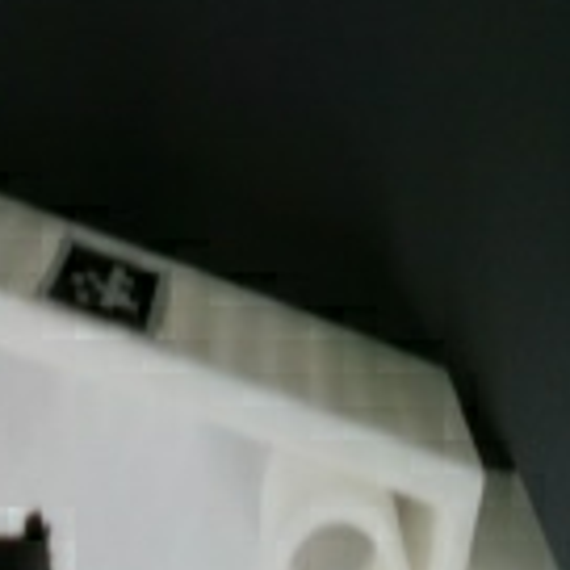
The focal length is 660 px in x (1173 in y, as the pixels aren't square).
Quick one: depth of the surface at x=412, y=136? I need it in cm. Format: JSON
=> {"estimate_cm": 15.9}
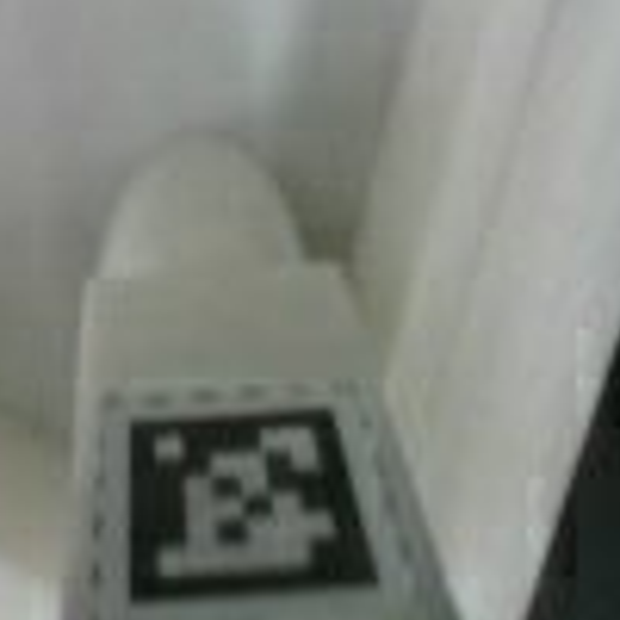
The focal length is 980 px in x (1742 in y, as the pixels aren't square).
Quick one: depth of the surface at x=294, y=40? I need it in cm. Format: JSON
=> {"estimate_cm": 14.7}
